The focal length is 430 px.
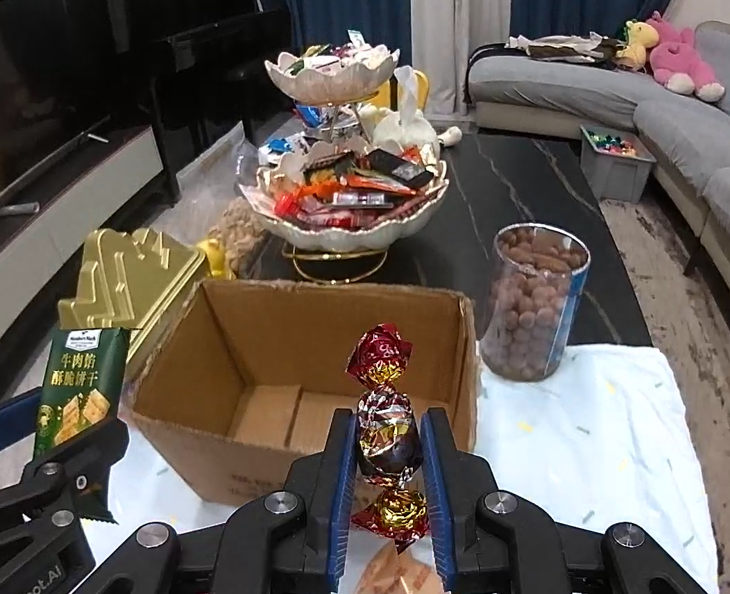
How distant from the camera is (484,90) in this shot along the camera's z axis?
65.72 inches

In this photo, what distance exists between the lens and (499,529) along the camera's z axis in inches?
2.62

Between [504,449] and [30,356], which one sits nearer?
[504,449]

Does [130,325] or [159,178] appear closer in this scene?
[130,325]

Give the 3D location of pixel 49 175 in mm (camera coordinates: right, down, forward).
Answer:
(-1240, -477, 1290)

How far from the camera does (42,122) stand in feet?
4.10

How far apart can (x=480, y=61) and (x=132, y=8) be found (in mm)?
1635

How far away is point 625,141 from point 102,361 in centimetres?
197.5

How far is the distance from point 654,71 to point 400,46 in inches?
57.70

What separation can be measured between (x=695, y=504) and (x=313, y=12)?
2.77m

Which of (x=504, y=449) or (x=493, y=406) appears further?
(x=493, y=406)

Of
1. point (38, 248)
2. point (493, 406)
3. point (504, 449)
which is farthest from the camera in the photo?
point (38, 248)

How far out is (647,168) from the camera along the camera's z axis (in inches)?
53.81

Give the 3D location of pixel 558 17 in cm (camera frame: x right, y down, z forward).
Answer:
(111.3, -166.9, 194.5)

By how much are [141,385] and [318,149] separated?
20.54 inches

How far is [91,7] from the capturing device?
1.21 metres

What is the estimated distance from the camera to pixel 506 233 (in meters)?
0.42

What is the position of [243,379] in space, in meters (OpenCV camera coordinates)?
(-0.134, 0.089, 0.449)

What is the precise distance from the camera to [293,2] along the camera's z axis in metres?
2.17

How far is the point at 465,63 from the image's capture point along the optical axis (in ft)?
7.24

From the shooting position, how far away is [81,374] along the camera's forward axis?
0.16 m

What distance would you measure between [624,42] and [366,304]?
247.8 centimetres

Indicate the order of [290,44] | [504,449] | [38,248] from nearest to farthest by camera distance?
1. [504,449]
2. [38,248]
3. [290,44]
